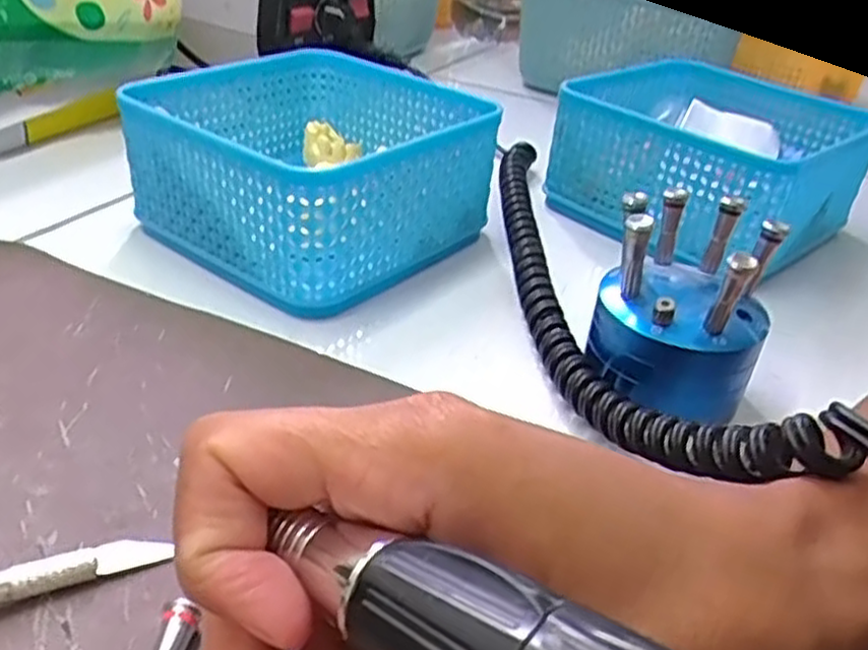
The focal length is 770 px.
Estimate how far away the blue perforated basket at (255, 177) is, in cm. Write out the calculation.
Edges: (129, 177), (492, 177)
True span ≈ 17.0 cm
Apparent span = 492 − 129 = 363 px
Depth = focal length × true span ÷ apparent span = 770 × 17.0 ÷ 363 = 36.1 cm
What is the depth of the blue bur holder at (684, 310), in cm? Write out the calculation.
Edges: (726, 195), (666, 413)
True span ≈ 7.9 cm
Apparent span = √((726 − 666)² + (413 − 195)²) = 226 px
Depth = focal length × true span ÷ apparent span = 770 × 7.9 ÷ 226 = 26.9 cm
